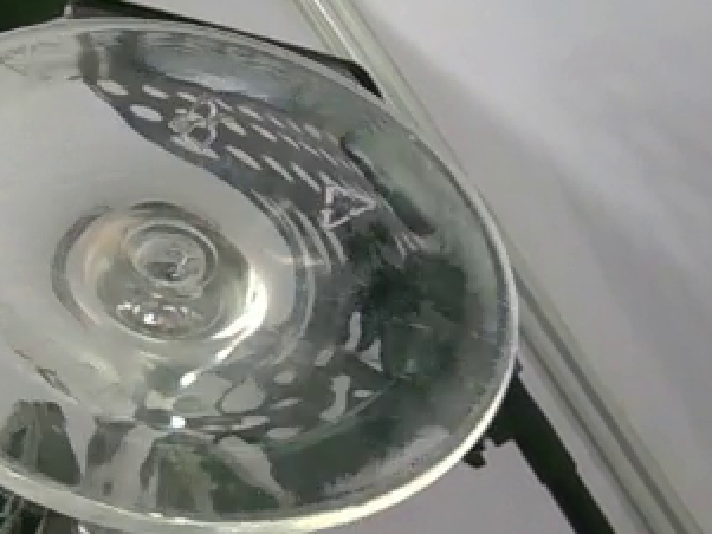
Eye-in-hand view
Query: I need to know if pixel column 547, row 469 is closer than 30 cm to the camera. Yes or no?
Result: No
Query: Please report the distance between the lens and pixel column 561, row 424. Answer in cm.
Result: Close to 92.2 cm.
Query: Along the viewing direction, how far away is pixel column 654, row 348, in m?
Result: 0.864 m.
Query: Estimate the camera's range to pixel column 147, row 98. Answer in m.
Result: About 0.142 m.
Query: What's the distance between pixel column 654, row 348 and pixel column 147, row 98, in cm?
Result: Around 77.1 cm.
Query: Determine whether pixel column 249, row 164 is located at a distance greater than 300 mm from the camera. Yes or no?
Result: No
